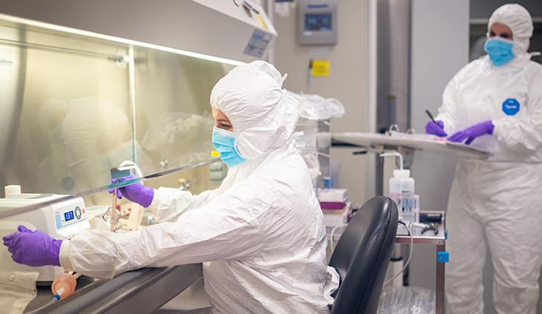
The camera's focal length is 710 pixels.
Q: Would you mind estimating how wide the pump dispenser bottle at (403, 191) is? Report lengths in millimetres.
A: About 79 mm.
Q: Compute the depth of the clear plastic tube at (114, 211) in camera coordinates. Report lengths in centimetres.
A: About 188.9 cm.
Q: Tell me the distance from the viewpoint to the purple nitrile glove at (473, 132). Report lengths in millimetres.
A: About 2597 mm.
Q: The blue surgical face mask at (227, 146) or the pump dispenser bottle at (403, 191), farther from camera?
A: The pump dispenser bottle.
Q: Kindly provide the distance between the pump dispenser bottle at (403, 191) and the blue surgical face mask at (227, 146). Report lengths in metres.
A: About 0.739 m.
